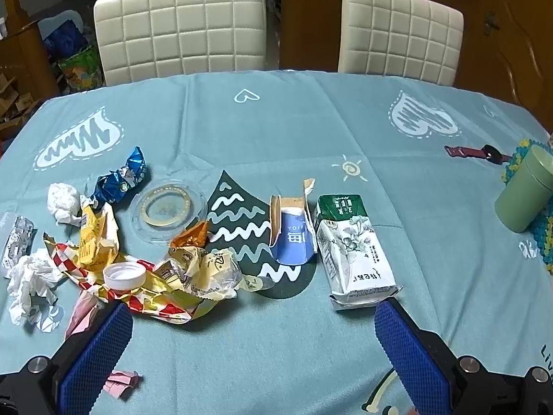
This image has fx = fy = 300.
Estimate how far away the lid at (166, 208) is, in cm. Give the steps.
True size ≈ 8.4 cm
Endpoints: (134, 231), (195, 189)
Apparent size = √((195 − 134)² + (231 − 189)²) = 74 px
Depth = focal length × true size / apparent size = 300 × 8.4 / 74 = 34.1 cm
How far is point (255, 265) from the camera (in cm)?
27.9
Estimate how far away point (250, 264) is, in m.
0.279
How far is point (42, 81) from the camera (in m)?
1.658
